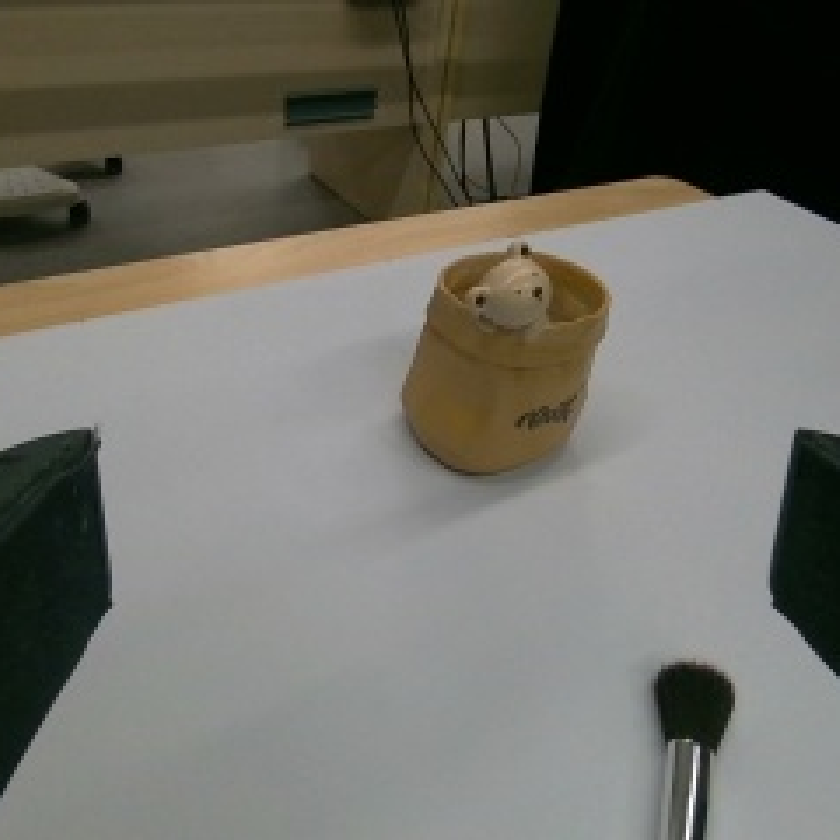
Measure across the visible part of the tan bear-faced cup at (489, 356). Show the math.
Real size ≈ 7.6 cm
Endpoints: (423, 336), (587, 386)
Size in the image = √((587 - 423)² + (386 - 336)²) = 171 px
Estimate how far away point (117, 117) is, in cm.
138.2
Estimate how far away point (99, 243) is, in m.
1.824
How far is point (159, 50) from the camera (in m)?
1.344
